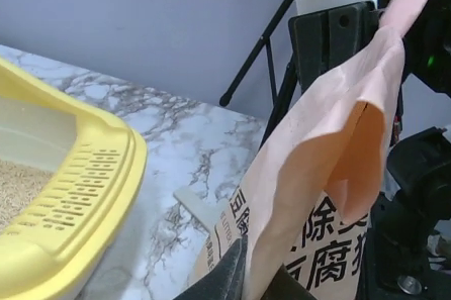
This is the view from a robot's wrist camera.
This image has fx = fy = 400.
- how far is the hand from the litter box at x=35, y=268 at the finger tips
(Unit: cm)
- 18.7 centimetres
